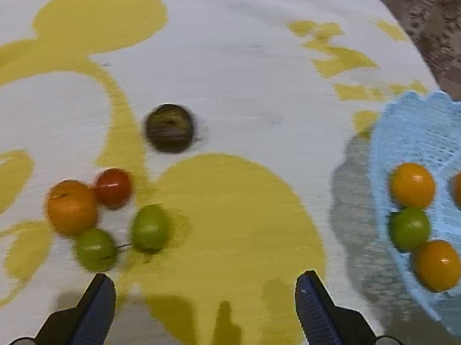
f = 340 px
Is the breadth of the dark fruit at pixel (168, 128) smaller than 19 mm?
no
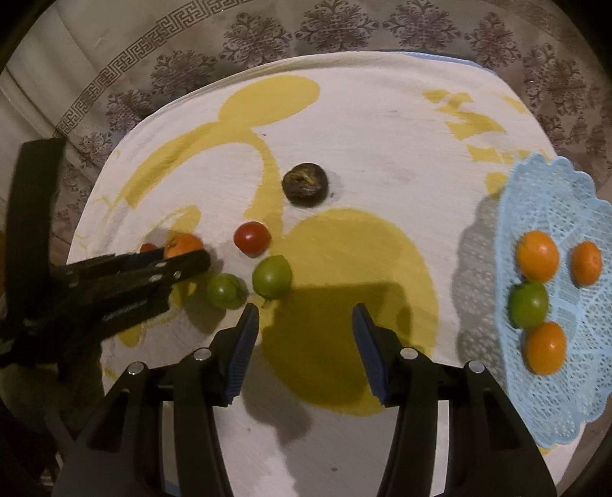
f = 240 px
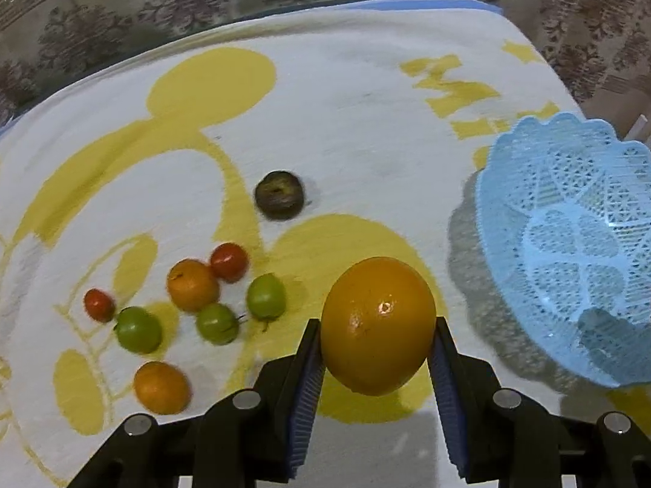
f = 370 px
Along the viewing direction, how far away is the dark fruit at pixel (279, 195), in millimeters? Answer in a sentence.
Relative to the camera, the dark fruit at pixel (279, 195) sits at a depth of 270 mm.
